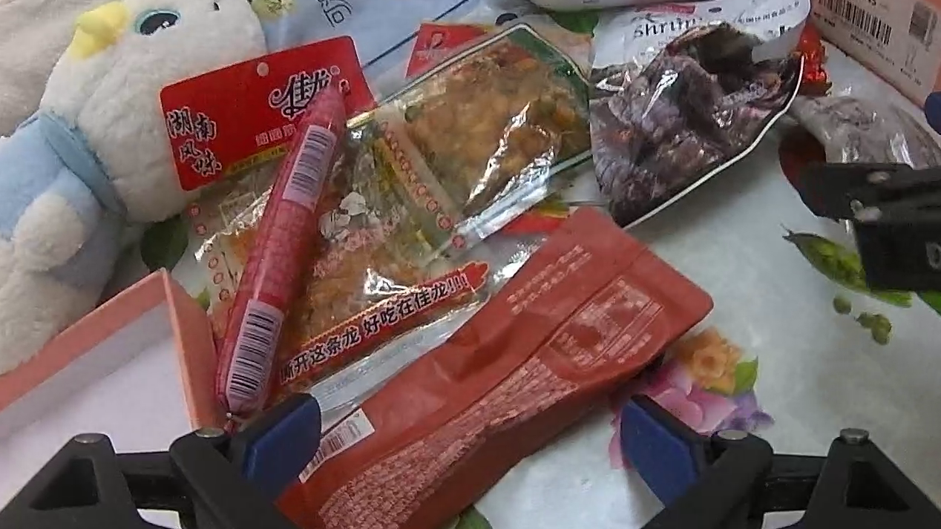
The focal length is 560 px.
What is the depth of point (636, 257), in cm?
17.6
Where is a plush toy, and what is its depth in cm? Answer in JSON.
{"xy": [103, 127], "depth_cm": 19.1}
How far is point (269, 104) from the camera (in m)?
0.231
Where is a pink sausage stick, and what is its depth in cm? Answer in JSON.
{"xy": [285, 254], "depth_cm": 19.3}
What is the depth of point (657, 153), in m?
0.190
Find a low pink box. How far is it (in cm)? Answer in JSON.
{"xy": [66, 372], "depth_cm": 19.4}
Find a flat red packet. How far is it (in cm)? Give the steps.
Location: (511, 357)
Endpoints: (442, 343), (537, 450)
Size in the image = sqrt((537 - 442)**2 + (450 - 343)**2) = 143 px
Physical size ~ 4.6 cm
Depth = focal length * physical size / size in the image = 560 * 4.6 / 143 = 18.0 cm
